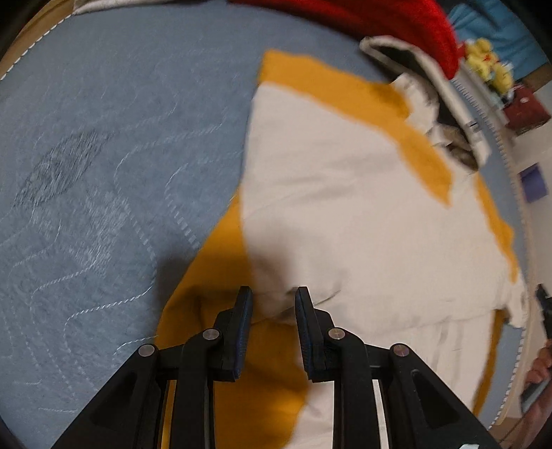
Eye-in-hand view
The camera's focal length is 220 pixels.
### Could you estimate how far point (x=439, y=265) is from the camera? Give it in centimeters. Roughly is fine. Reply in plain English.
The range from the camera to point (x=439, y=265) is 18 cm.

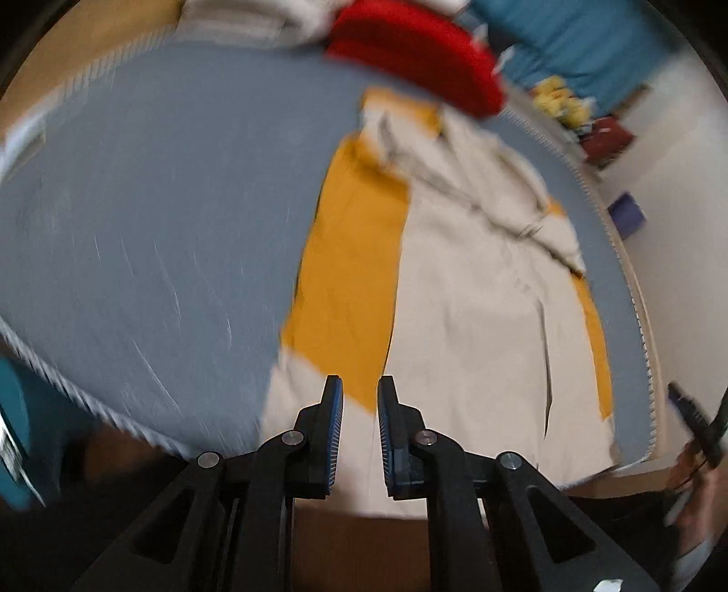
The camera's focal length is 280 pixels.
### Could you estimate how far point (x=181, y=192) is from the camera? Give it in centimeters. Roughly is fine. Reply in plain English.
The range from the camera to point (x=181, y=192) is 24 cm.

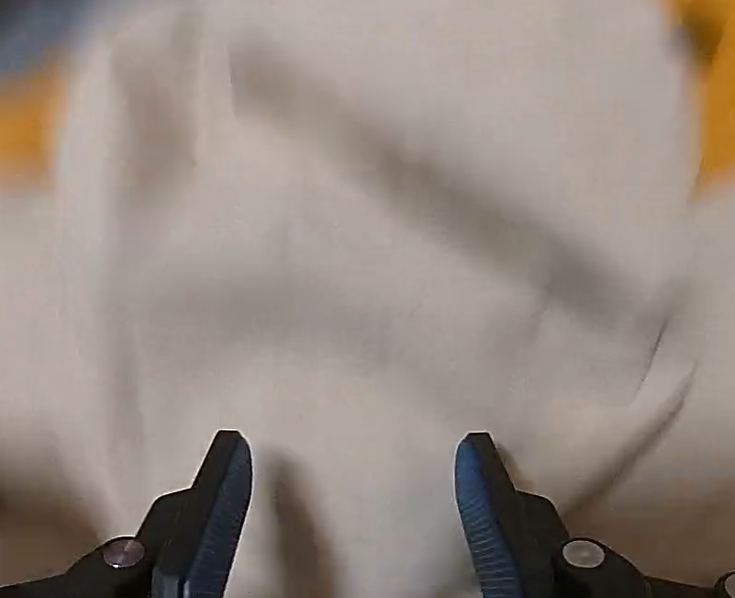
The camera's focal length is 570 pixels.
### Could you estimate how far point (x=688, y=546) is from the camera? Give it in centimeters. Roughly is fine. Reply in plain English.
The range from the camera to point (x=688, y=546) is 13 cm.

